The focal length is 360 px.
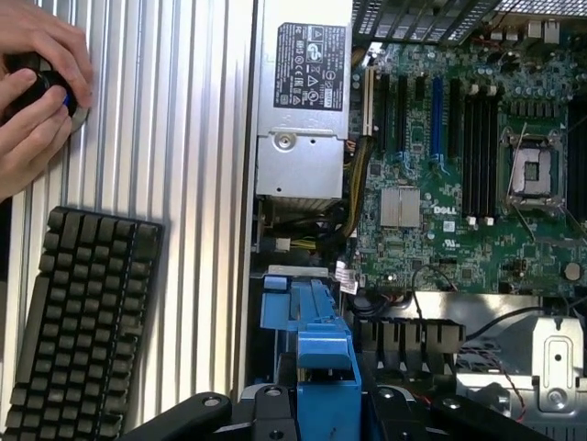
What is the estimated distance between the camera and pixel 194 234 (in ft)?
1.387

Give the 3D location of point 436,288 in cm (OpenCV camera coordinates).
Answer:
(16.0, 7.1, 40.3)

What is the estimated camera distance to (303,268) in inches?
10.55

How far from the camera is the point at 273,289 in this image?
26.6cm

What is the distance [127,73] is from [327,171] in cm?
31.1

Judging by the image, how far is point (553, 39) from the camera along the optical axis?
1.277 feet

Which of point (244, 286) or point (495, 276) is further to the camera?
point (495, 276)

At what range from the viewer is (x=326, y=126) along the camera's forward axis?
0.260m

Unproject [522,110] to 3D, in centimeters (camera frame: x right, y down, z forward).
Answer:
(26.2, -13.0, 40.8)

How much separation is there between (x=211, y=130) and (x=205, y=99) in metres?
0.038

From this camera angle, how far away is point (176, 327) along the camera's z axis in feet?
1.377

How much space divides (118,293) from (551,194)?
0.495m

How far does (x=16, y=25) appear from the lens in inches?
14.08

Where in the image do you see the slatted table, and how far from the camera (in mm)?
(184, 185), 424 mm

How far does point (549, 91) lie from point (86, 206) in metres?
0.553

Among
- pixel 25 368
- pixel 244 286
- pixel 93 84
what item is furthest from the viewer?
pixel 93 84

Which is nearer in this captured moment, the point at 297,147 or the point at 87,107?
the point at 297,147

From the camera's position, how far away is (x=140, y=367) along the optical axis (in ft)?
1.351

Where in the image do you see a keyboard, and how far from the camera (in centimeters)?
(83, 322), 37.8 centimeters
